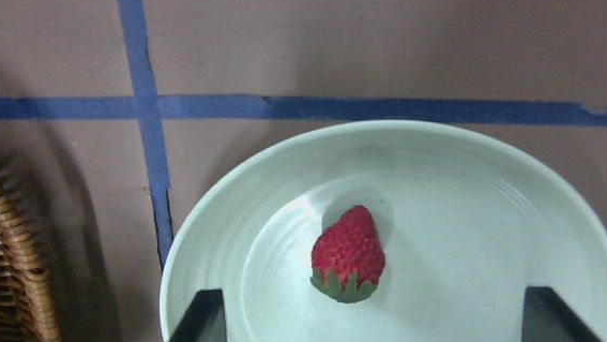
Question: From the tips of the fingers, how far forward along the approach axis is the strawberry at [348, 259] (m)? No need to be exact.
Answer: Around 0.03 metres to go.

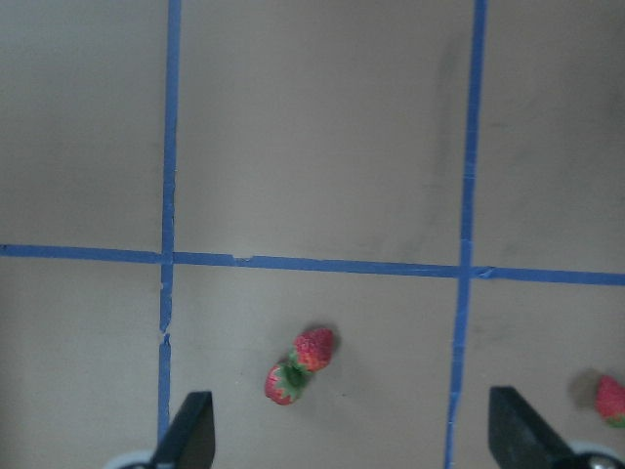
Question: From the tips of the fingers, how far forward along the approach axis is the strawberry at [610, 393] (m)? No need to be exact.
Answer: Around 0.19 metres to go.

